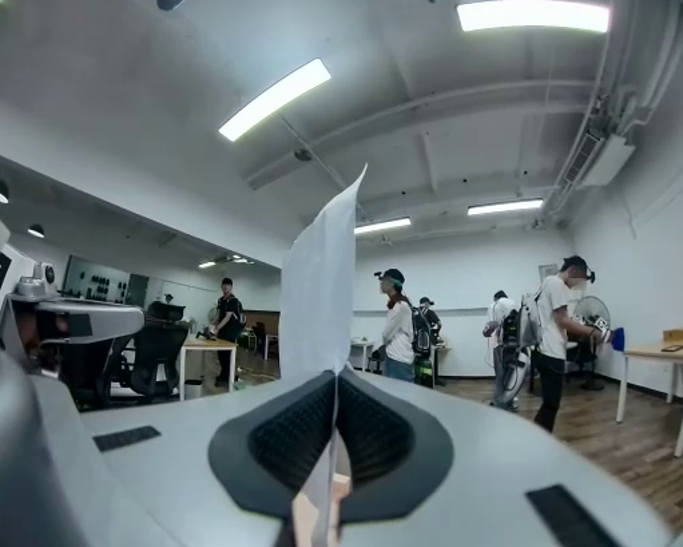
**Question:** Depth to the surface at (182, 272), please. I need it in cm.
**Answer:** 489.6 centimeters

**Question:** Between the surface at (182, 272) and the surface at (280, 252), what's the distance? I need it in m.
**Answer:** 3.540 meters

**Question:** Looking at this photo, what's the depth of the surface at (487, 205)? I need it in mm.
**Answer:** 2558 millimeters

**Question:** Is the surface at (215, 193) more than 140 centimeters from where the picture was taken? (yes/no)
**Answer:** yes

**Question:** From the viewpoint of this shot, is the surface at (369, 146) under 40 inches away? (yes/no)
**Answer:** no

